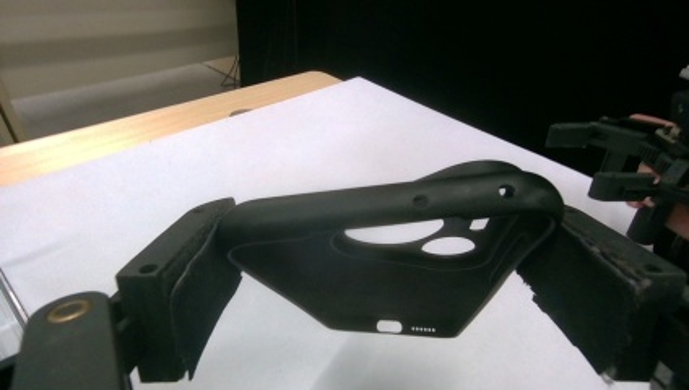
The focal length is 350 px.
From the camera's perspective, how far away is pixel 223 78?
2145mm

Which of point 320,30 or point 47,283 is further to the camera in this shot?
point 320,30

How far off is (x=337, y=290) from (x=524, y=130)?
1.044 metres

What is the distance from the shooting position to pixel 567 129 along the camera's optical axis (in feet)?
1.165

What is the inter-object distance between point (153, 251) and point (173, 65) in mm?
1812

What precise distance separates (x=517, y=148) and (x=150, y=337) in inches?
22.35

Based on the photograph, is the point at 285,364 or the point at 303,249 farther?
the point at 285,364

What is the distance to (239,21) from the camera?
1.321 metres

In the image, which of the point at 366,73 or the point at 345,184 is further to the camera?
the point at 366,73

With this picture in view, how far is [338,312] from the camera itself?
103mm

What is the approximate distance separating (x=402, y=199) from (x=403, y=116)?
0.510 m

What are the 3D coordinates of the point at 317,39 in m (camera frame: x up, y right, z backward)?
(0.634, -0.112, -1.436)

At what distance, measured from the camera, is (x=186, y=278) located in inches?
2.70

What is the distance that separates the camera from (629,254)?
0.220 feet

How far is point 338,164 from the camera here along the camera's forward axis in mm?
428

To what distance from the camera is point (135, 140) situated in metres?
0.424

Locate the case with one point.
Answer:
(390,244)

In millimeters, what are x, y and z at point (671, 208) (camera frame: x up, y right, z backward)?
(-12, 281, -302)
